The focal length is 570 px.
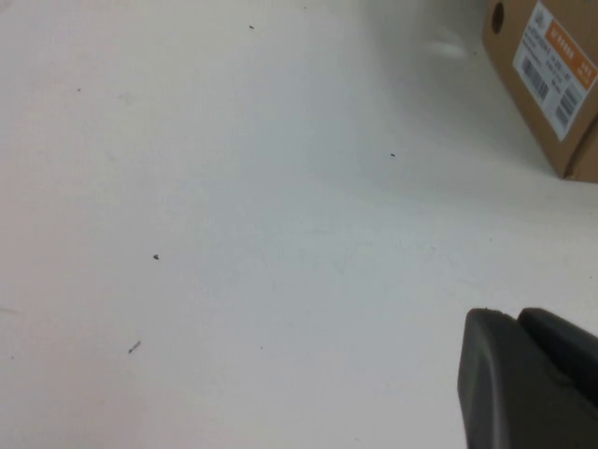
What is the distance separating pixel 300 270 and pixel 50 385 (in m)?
0.121

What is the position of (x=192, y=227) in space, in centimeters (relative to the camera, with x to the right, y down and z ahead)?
(-5.3, -0.5, 29.2)

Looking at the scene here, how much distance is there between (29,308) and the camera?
0.243 metres

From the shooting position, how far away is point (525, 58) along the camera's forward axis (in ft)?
1.399

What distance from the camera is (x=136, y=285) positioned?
26.0 centimetres

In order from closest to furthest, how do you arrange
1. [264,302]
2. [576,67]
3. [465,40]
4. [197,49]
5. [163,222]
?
1. [264,302]
2. [163,222]
3. [576,67]
4. [197,49]
5. [465,40]

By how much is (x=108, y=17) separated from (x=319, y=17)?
177 mm

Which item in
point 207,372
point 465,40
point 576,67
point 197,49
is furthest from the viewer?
point 465,40

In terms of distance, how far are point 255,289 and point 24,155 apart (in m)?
0.153

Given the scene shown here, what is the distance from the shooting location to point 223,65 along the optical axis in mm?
415

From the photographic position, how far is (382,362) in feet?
0.815

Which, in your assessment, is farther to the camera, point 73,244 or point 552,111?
point 552,111

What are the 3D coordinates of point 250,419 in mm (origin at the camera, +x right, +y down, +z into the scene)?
(-17, 71, 221)

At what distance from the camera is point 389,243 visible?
1.001ft

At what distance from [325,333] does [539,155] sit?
22.7 cm

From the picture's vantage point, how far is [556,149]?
0.378 m

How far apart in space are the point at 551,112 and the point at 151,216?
27.3 centimetres

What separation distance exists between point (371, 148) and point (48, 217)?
19.8cm

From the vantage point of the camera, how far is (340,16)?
51.1 cm

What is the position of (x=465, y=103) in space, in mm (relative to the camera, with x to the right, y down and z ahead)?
(128, -101, 429)

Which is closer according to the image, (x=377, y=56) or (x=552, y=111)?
(x=552, y=111)

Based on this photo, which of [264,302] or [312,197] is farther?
[312,197]

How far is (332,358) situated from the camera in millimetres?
246
